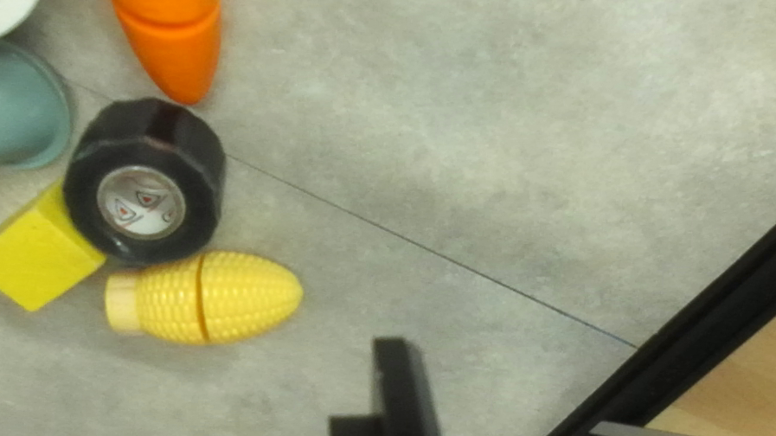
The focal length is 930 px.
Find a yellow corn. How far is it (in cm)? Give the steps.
Position in the image: (205, 299)
Edge pixels: (105, 297), (303, 297)
Apparent span = 303 - 105 = 198 px
Actual span ≈ 8.0 cm
Distance = focal length · actual span / apparent span = 930 · 8.0 / 198 = 37.6 cm
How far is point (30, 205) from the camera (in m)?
0.35
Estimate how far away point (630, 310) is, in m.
0.41
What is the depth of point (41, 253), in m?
0.35
